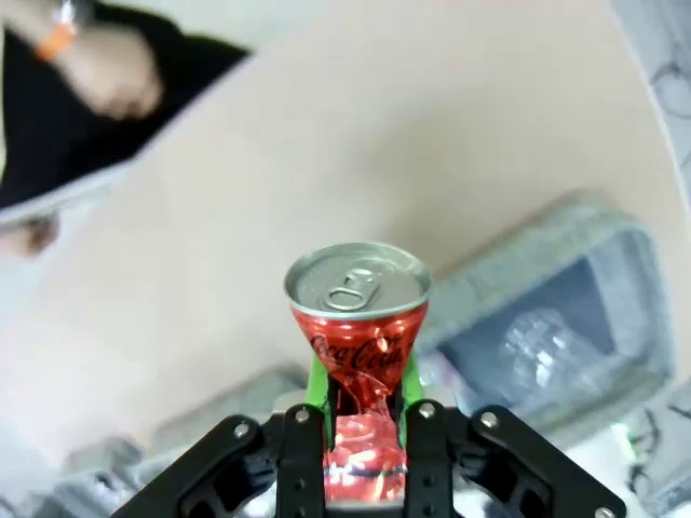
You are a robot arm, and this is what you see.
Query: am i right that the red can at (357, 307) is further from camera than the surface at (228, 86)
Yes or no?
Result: no
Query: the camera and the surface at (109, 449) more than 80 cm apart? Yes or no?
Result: no
